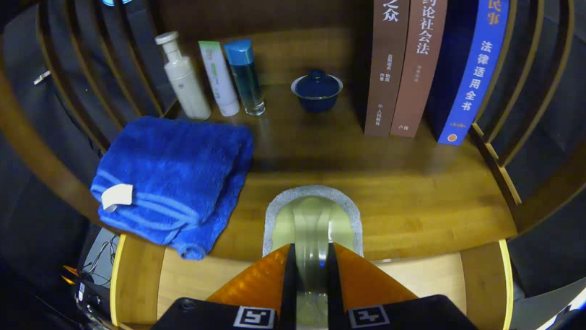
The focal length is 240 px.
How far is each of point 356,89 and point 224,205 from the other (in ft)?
1.020

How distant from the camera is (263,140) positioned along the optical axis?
1.093ft

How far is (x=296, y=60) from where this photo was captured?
380mm

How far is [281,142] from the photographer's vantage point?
1.067ft

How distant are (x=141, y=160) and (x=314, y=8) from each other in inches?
13.78

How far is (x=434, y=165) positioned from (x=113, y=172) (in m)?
0.397

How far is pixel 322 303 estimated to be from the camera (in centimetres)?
11.1

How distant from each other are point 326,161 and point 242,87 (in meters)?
0.173

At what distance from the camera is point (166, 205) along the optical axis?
21.4cm

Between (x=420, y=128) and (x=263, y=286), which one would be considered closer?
(x=263, y=286)

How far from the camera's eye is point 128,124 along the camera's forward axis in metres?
0.254

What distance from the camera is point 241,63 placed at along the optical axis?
28.5 centimetres

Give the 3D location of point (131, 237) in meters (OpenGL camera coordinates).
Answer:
(-0.232, -0.122, -0.263)

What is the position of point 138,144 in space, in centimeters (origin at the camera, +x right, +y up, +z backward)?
(-19.3, 2.6, -24.9)

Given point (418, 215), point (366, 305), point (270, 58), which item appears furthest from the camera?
point (270, 58)

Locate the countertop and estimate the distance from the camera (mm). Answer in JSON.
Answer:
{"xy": [408, 193], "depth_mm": 246}

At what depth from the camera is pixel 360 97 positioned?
0.376m

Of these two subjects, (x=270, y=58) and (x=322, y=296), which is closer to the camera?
(x=322, y=296)
